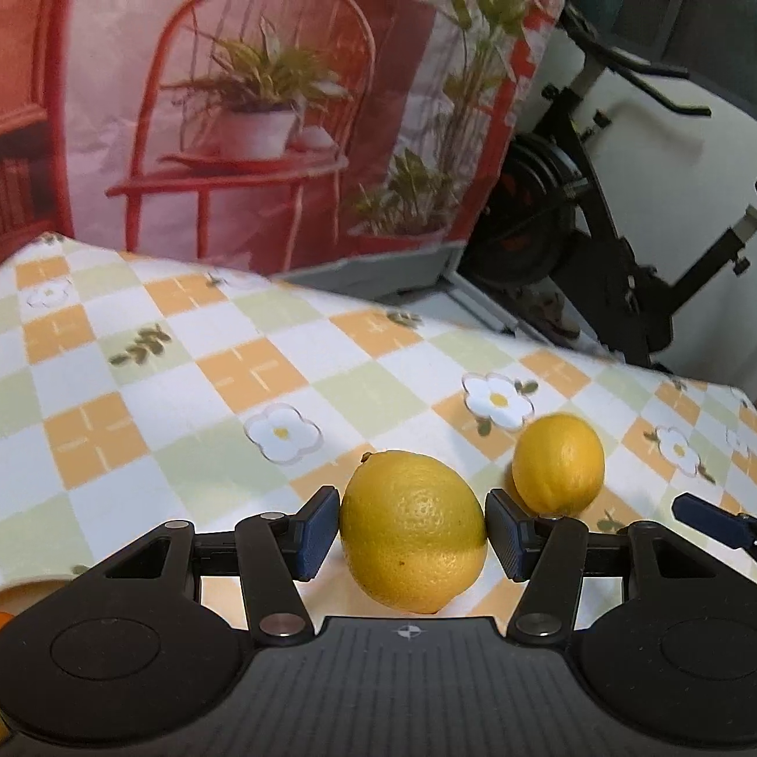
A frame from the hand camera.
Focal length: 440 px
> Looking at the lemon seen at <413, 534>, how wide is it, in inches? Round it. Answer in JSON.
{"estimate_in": 2}
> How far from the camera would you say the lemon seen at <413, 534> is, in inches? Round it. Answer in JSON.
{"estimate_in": 5}
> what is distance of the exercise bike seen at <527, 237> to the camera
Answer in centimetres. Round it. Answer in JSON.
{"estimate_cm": 121}
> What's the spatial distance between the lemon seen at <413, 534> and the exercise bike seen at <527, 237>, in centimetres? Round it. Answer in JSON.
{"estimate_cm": 124}
